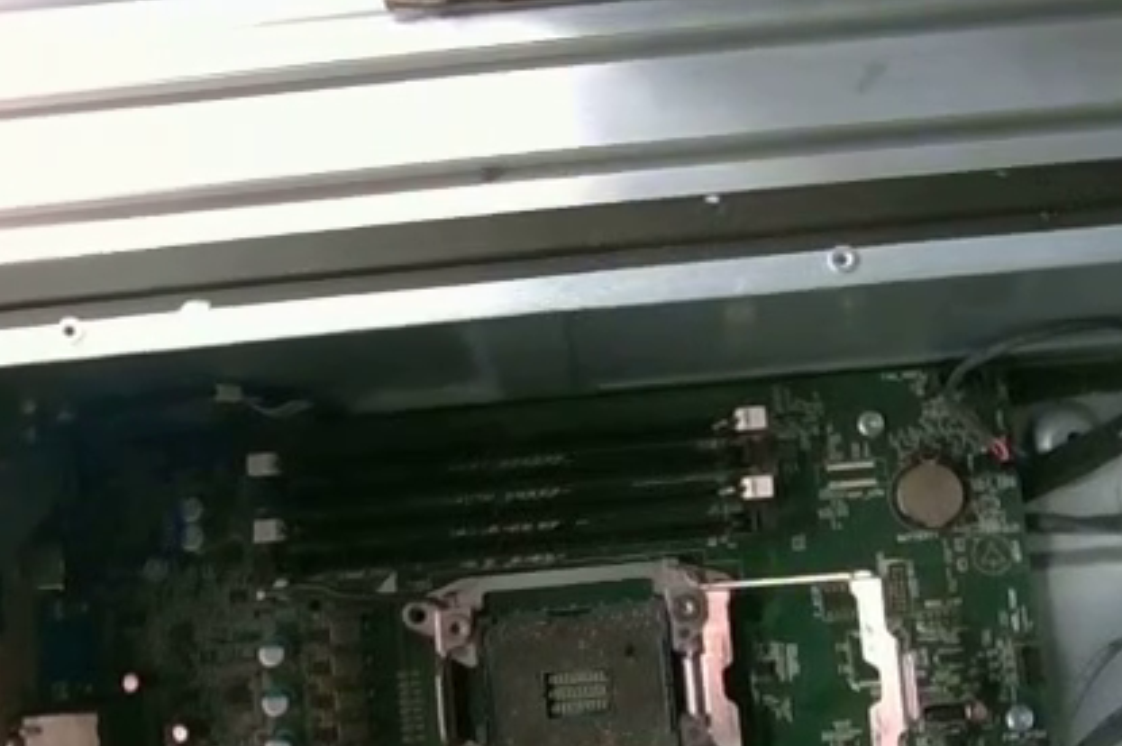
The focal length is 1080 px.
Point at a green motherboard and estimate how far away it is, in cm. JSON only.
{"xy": [258, 552], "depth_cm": 33.2}
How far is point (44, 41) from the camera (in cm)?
38.1
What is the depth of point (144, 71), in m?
0.378
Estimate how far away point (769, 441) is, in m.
0.333
